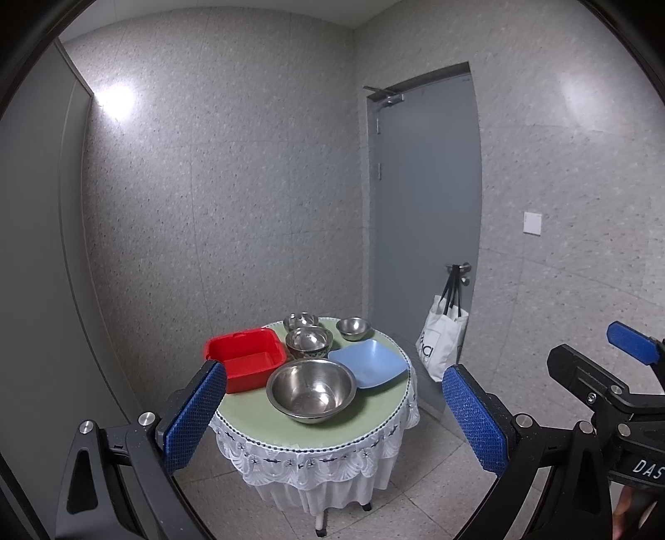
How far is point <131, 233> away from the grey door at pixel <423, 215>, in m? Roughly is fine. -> 1.69 metres
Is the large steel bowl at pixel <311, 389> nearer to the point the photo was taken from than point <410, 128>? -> yes
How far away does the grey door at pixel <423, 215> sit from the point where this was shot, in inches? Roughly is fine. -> 53 inches
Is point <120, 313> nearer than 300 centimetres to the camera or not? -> yes
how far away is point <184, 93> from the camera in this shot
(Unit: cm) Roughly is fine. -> 101 centimetres
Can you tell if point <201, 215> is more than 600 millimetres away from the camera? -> yes
